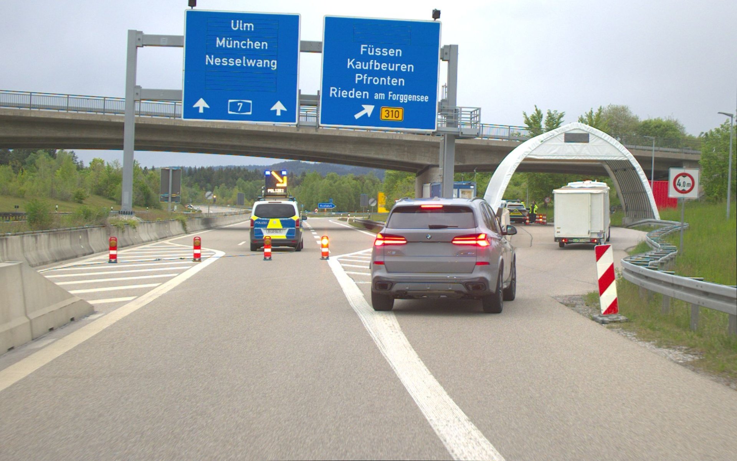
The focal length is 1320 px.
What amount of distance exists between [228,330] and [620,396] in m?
6.99

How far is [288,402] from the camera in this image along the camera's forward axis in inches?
414

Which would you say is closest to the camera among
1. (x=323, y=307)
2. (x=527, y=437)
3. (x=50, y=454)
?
(x=50, y=454)

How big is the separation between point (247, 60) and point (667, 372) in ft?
159

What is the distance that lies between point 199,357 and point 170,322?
4.48 meters

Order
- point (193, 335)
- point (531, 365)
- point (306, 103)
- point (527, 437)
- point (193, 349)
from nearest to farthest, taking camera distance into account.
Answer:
point (527, 437) < point (531, 365) < point (193, 349) < point (193, 335) < point (306, 103)

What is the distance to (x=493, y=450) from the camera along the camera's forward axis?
8.46 m

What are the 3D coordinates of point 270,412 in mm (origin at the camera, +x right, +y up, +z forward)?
(-733, -1419, 10071)

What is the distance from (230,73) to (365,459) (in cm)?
5262

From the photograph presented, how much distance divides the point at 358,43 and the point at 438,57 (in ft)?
12.2

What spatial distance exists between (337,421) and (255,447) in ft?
4.02

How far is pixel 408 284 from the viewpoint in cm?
1876

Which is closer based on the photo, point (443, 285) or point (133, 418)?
point (133, 418)

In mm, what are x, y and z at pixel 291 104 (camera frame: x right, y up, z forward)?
(-3417, 5478, 59904)

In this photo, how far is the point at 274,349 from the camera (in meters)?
14.8

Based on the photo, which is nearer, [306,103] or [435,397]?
[435,397]

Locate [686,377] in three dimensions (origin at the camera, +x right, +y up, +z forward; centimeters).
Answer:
(306, -143, 1255)

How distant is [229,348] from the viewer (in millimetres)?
14727

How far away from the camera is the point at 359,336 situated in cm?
1638

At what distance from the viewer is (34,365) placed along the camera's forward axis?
12.9 metres

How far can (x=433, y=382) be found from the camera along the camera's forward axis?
38.9ft

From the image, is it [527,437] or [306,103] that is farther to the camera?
[306,103]

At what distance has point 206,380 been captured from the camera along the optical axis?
11952 mm
